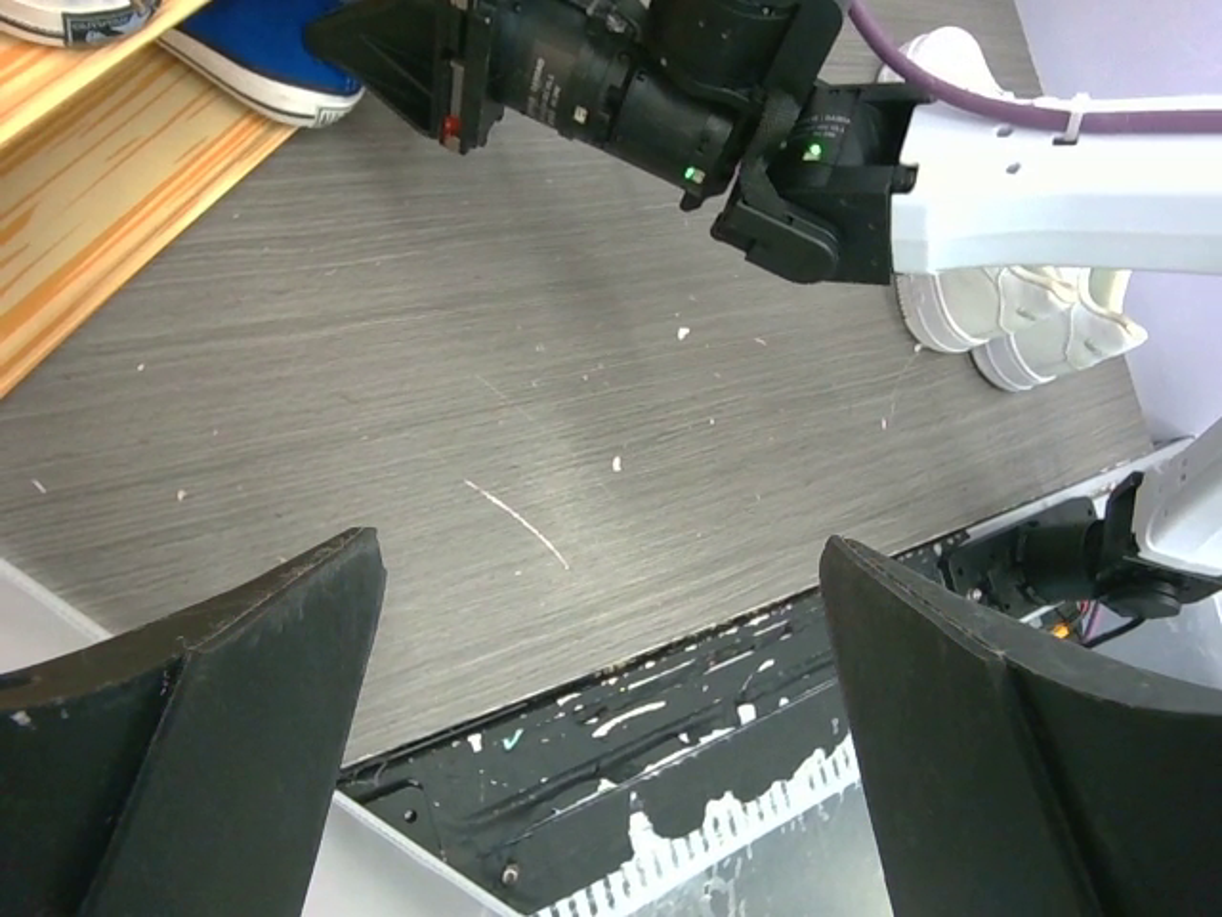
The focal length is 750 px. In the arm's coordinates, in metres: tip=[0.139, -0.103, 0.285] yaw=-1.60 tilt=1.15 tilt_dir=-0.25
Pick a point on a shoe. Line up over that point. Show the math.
Shoe: at (243, 42)
Spot straight below the gripper: (377, 592)
Gap right in the picture ≈ -0.090 m
Gap up in the picture ≈ 0.253 m
Picture right, in the arm's axes = (cos(yaw), sin(yaw)) = (cos(-1.60), sin(-1.60)) = (-0.029, -1.000)
Picture up, in the arm's axes = (-sin(yaw), cos(yaw)) = (1.000, -0.029)
Move = gap right × picture right + gap up × picture up = -0.090 × (-0.029, -1.000) + 0.253 × (1.000, -0.029) = (0.256, 0.083) m
New position = tip + move = (0.139, -0.103) + (0.256, 0.083) = (0.395, -0.020) m
Distance to move = √(0.256² + 0.083²) = 0.269 m
Lined up before the move (within 0.02 m)? 0.269 ≥ 0.02, so no
